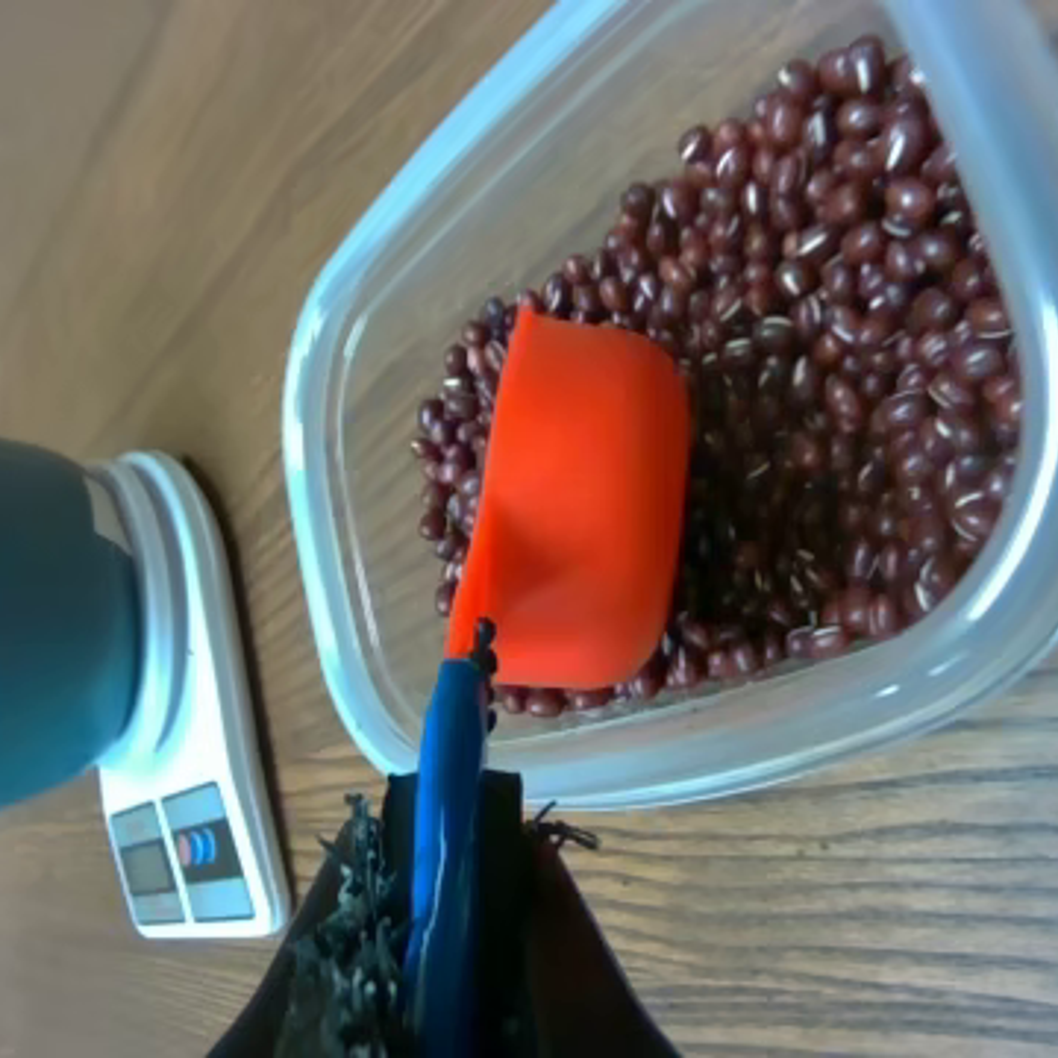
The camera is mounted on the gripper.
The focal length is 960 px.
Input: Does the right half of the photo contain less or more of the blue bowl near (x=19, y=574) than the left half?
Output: less
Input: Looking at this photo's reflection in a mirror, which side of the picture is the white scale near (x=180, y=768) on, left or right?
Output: right
